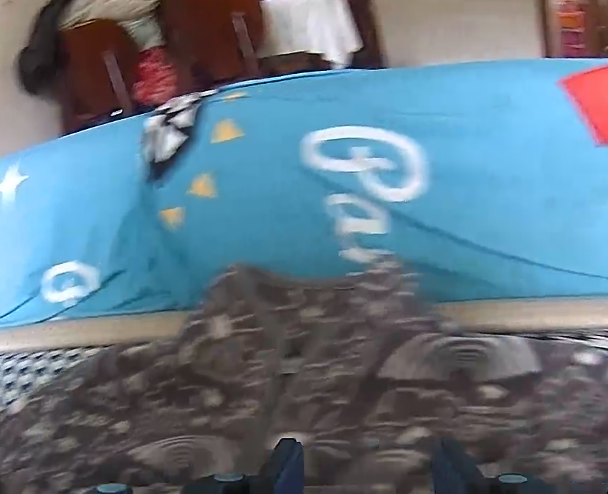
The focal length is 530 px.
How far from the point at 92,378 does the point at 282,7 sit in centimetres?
169.5

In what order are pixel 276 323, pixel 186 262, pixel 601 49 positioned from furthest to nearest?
pixel 601 49 > pixel 186 262 > pixel 276 323

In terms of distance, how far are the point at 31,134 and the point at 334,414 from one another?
1.82m

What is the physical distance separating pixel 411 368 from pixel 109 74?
166.0 cm

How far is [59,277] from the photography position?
477 mm

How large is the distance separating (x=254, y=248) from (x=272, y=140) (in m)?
0.08

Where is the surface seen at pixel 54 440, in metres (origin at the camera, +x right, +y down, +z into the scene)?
(-0.166, 0.118, 0.305)

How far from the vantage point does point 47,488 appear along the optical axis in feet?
0.88

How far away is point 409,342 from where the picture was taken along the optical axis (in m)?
0.29

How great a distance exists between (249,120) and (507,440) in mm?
294

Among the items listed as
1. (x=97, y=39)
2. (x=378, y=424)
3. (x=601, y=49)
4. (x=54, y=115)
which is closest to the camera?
(x=378, y=424)

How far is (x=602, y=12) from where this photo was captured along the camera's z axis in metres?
3.58

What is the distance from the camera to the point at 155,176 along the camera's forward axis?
16.78 inches

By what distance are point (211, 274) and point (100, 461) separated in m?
0.18

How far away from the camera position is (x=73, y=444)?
0.989 feet

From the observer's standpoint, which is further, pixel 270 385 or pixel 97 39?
pixel 97 39

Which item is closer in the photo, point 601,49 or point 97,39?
point 97,39

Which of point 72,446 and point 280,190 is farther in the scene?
point 280,190

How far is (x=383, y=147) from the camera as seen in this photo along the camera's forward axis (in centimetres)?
36.9

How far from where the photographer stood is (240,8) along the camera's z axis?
4.999 feet

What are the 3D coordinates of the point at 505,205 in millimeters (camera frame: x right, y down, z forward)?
(136, -31, 348)

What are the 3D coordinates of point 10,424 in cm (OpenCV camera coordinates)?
(-22.2, 12.1, 33.8)

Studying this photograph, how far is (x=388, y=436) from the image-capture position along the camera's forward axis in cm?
25.5
